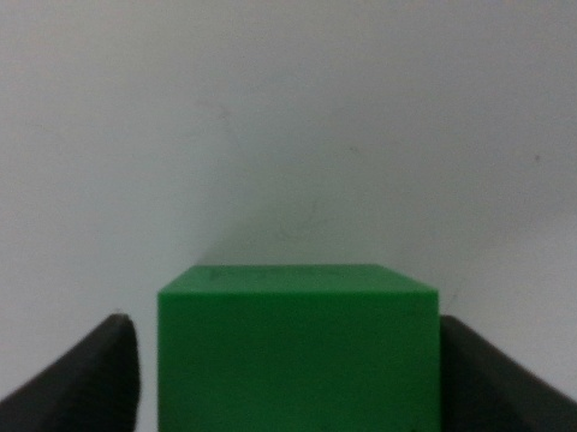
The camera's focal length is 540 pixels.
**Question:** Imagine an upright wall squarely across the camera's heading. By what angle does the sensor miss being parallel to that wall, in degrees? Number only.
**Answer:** 84

